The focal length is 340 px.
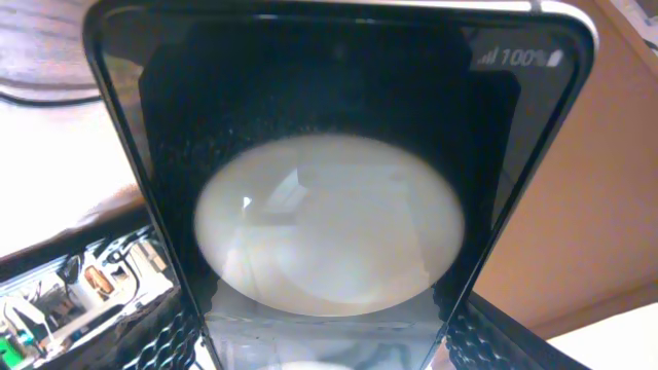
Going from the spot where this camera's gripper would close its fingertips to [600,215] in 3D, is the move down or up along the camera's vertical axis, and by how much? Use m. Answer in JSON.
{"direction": "down", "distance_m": 0.035}

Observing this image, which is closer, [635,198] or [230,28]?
[230,28]

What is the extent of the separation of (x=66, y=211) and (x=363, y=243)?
39.2 cm

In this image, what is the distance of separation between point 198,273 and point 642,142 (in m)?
0.950

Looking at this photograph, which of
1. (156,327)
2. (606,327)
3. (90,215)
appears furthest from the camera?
(606,327)

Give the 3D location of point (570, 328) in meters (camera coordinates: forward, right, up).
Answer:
(0.846, 0.617, -0.366)

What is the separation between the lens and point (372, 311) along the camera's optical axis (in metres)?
0.081

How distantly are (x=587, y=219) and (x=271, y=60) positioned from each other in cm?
95.8

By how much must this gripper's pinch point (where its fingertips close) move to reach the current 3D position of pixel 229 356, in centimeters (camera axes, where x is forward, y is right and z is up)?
(0.1, -2.8, -1.6)

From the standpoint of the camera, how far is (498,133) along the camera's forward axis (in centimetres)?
5.6

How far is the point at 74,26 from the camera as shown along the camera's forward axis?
0.171 m

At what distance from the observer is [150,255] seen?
0.500 meters

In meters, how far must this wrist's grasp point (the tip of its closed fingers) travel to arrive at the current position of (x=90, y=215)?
0.418

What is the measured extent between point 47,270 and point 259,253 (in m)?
0.472

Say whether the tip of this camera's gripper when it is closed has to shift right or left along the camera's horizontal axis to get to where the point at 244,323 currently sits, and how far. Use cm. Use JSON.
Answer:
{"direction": "left", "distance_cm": 2.1}

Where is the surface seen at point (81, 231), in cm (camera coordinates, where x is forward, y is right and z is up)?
(41.7, -31.2, -5.8)

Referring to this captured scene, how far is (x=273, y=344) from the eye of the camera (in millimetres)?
91

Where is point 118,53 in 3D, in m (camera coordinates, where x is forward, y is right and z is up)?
(0.048, -0.030, 0.019)

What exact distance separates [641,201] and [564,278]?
0.782 ft

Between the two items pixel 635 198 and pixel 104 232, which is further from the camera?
pixel 635 198

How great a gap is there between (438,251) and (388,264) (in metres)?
0.011

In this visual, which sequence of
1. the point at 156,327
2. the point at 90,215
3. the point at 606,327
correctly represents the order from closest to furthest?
1. the point at 156,327
2. the point at 90,215
3. the point at 606,327

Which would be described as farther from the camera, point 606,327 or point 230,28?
point 606,327

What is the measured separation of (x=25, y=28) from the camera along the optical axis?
0.510 feet

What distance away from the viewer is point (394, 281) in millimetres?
75

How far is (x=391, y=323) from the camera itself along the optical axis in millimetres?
84

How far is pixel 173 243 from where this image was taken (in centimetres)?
7.0
